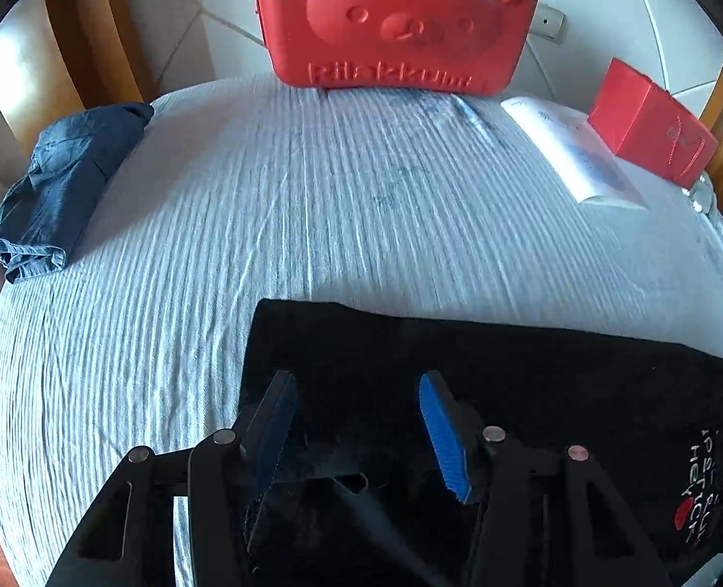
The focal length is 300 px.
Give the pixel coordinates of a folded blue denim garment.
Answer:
[59,188]

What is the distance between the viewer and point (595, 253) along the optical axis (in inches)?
8.42

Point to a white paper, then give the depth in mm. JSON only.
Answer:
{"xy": [570, 154], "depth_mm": 261}

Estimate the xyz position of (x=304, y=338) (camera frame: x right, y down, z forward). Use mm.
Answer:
(-30, 24, 159)

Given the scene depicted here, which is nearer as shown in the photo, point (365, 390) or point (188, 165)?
point (365, 390)

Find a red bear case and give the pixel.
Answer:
(398, 26)

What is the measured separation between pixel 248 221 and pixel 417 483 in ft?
0.677

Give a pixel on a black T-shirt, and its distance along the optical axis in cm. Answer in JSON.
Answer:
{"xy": [506, 375], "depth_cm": 15.6}

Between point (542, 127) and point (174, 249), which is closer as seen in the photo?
point (174, 249)

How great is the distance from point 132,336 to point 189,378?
0.061 meters

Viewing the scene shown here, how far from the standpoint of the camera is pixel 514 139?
11.18 inches

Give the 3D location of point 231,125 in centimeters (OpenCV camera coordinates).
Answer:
(-14.5, -18.9, 27.9)

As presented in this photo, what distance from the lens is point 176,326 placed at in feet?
0.569

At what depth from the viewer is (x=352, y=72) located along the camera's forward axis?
10.76 inches

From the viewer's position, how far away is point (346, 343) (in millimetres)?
159

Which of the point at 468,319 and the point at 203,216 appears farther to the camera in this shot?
the point at 203,216

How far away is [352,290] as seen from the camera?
189mm

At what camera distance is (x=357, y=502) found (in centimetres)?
12.4

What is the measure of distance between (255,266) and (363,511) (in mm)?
163

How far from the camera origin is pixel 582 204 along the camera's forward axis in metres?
0.243

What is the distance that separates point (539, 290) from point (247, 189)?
0.794 ft
